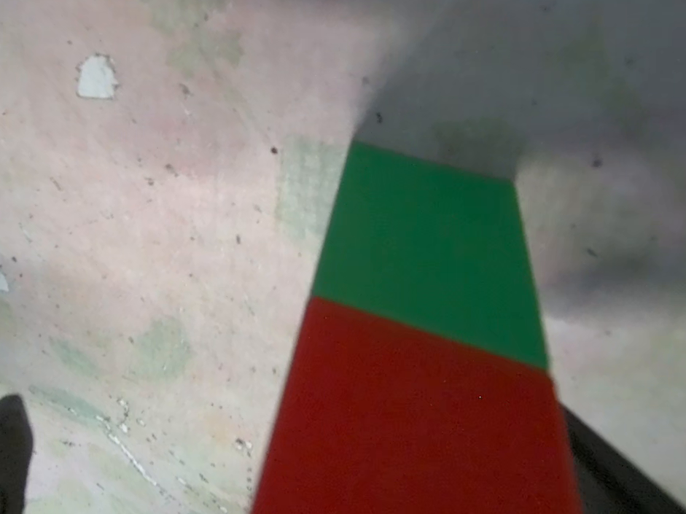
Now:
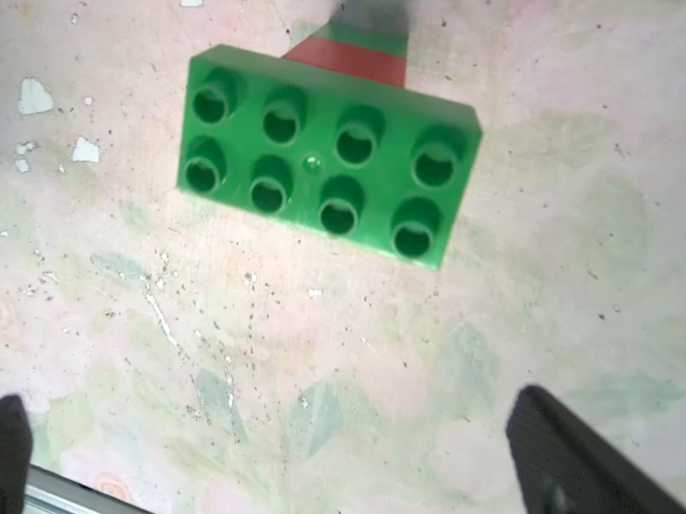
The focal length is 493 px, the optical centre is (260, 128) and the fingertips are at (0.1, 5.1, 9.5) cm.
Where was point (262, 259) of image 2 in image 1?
[257, 429]
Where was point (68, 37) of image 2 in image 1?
out of view
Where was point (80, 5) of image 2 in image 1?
out of view
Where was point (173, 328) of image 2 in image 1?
[149, 470]
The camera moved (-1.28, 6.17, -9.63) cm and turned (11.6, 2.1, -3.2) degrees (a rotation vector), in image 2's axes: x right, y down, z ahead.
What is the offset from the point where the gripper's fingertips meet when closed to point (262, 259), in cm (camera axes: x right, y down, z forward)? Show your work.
Same point in image 1: (257, 429)
Lens distortion: small
Without the rotation = (257, 429) rotated by (-11.6, -2.1, 3.2) degrees = (214, 587)
Shift in y = 587 - 259 = 328 px
Pixels from centre = 587 - 128 = 459 px
Depth = (focal length · move down - pixels from centre · move ahead) / shift = (493 · 6.17 - 459 · (-9.63)) / 328 = (3041.81 - (-4420.17)) / 328 = 7461.98 / 328 = 22.7 cm
Right of the camera ≈ 0.1 cm
Down from the camera ≈ 5.7 cm
Offset = (right, down, depth) - fingertips = (0.1, 5.7, 22.7) - (0.1, 5.1, 9.5) = (0.0, 0.6, 13.2) cm
Is that point where the fingertips would close? no
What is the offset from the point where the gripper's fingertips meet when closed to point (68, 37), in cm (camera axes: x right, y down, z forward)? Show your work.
Same point in image 1: out of view, so can't triangulate
Depth ≈ 22.9 cm
Right of the camera ≈ -9.0 cm
Down from the camera ≈ -3.9 cm
Offset = (right, down, depth) - fingertips = (-9.0, -3.9, 22.9) - (0.1, 5.1, 9.5) = (-9.1, -9.0, 13.4) cm
Is that point where the fingertips would close? no
